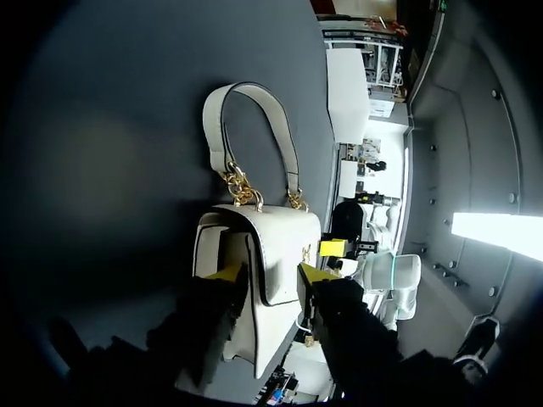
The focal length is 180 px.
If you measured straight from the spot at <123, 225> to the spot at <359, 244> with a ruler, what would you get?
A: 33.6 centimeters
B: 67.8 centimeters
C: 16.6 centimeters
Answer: A: 33.6 centimeters
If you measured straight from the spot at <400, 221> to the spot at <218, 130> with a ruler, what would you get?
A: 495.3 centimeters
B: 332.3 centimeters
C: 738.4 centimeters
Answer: A: 495.3 centimeters
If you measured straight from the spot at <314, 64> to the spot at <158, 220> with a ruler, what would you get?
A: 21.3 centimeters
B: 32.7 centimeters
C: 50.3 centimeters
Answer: C: 50.3 centimeters
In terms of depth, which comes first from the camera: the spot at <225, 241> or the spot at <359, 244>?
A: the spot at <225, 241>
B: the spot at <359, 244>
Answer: A: the spot at <225, 241>
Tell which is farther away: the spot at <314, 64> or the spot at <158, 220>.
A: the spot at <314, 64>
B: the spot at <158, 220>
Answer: A: the spot at <314, 64>
